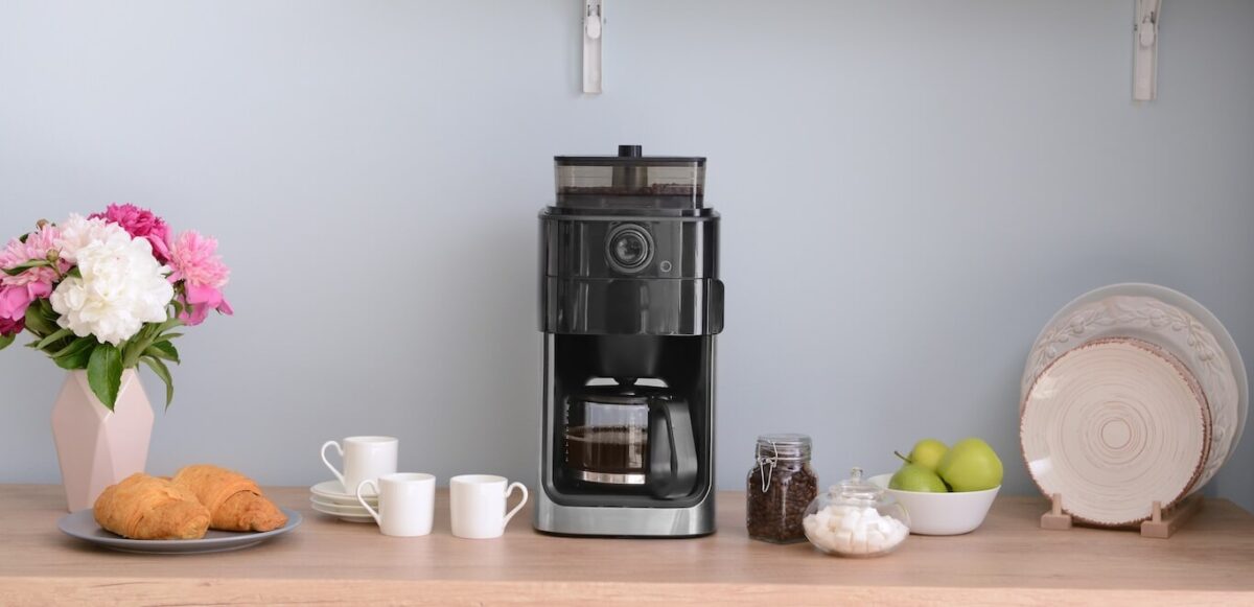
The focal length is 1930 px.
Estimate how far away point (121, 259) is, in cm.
211.2
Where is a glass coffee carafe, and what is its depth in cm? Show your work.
Position in the image: (631, 439)
Edge pixels: (565, 418), (695, 461)
Span in pixels = √((695 − 565)² + (461 − 418)²) = 137 px
Physical span ≈ 14.9 cm
Distance from the camera = focal length × physical span ÷ span in pixels = 1930 × 14.9 ÷ 137 = 209.9 cm
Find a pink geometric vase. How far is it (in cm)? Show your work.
Position in the image: (99, 437)
Edge pixels: (76, 511), (126, 369)
Span in pixels = √((126 − 76)² + (511 − 369)²) = 151 px
Physical span ≈ 17.1 cm
Distance from the camera = focal length × physical span ÷ span in pixels = 1930 × 17.1 ÷ 151 = 218.6 cm
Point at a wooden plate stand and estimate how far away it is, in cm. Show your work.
Position in the image: (1147, 528)
Edge pixels: (1041, 518), (1200, 509)
Span in pixels = √((1200 − 1041)² + (518 − 509)²) = 159 px
Physical span ≈ 17.9 cm
Distance from the camera = focal length × physical span ÷ span in pixels = 1930 × 17.9 ÷ 159 = 217.3 cm
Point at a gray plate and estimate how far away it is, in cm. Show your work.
Position in the image: (169, 545)
Edge pixels: (56, 526), (300, 523)
Span in pixels = √((300 − 56)² + (526 − 523)²) = 244 px
Physical span ≈ 25.0 cm
Distance from the camera = focal length × physical span ÷ span in pixels = 1930 × 25.0 ÷ 244 = 197.7 cm
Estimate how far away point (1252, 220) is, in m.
2.383
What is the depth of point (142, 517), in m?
1.985
